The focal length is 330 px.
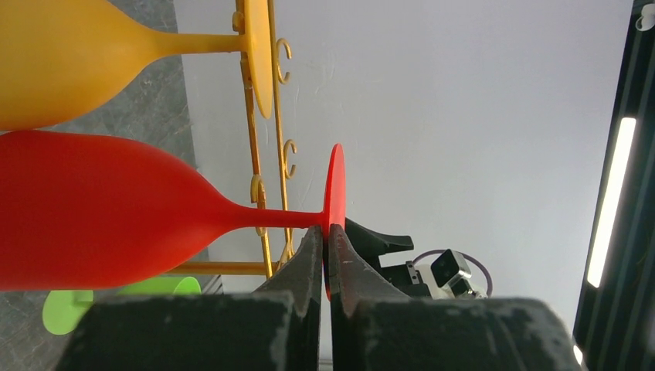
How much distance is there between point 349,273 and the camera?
0.087 metres

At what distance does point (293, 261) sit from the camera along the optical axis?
0.097m

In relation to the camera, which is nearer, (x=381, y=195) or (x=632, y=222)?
(x=381, y=195)

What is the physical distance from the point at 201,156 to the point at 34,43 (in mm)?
689

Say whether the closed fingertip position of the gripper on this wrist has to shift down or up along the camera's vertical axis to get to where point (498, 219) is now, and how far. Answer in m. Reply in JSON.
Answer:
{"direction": "down", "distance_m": 0.059}

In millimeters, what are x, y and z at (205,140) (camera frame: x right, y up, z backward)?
(-302, 110, -792)

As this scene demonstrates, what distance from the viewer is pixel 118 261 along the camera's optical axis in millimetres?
151

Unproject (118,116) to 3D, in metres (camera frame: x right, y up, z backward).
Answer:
(-0.346, 0.113, -0.534)

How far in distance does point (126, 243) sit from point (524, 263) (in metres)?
0.890

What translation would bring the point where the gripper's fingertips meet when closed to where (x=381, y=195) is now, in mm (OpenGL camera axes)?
(118, -4, -656)

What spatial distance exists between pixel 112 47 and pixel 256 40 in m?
0.066

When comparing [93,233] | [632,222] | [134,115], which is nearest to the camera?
[93,233]

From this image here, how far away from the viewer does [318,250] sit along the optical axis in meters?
0.108

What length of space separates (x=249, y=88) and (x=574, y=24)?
78.4 cm

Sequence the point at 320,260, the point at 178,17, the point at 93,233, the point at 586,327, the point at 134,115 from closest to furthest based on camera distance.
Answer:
1. the point at 320,260
2. the point at 93,233
3. the point at 134,115
4. the point at 178,17
5. the point at 586,327

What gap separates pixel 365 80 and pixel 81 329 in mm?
757

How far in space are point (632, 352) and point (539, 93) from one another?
87.99 inches

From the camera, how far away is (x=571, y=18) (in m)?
0.670

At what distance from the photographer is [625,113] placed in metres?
2.060

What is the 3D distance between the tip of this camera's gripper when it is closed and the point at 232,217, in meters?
0.048

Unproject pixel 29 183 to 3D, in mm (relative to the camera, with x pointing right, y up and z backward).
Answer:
(-130, 1, -142)

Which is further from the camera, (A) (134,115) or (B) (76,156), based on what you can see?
(A) (134,115)

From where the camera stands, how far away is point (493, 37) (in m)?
0.693

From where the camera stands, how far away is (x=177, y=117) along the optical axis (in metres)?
0.704

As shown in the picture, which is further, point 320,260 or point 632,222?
point 632,222

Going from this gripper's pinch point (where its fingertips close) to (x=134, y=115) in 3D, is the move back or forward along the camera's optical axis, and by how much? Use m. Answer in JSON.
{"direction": "forward", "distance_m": 0.421}

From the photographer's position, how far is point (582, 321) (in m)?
2.448
